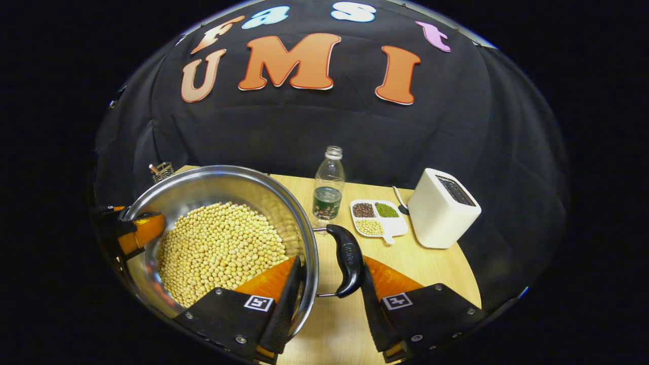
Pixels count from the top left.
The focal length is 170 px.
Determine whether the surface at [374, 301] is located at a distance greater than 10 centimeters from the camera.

No.

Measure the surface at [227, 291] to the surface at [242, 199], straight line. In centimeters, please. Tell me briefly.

The distance of the surface at [227, 291] from the surface at [242, 199] is about 16.2 centimeters.

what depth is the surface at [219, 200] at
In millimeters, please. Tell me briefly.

The surface at [219, 200] has a depth from the camera of 208 millimeters.

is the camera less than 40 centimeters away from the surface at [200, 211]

Yes.

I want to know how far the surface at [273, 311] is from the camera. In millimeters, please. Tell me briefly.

In this image, the depth of the surface at [273, 311] is roughly 61 millimeters.

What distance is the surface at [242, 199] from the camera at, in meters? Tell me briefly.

The surface at [242, 199] appears at a camera distance of 0.207 meters.

